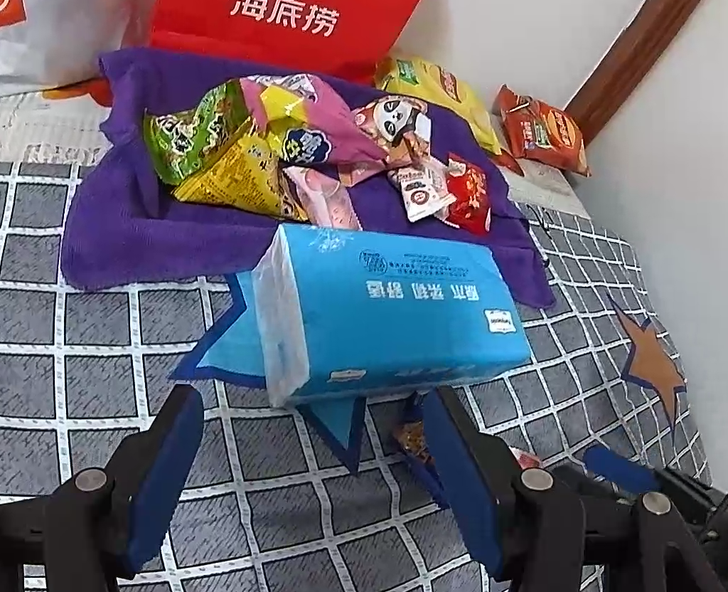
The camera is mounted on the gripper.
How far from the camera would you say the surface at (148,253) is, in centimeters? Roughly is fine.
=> 21
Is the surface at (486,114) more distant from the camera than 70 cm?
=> no
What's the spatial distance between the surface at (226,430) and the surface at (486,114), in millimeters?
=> 497
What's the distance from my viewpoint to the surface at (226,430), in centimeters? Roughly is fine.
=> 21
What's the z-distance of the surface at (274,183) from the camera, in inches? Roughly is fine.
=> 11
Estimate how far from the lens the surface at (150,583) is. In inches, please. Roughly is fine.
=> 6
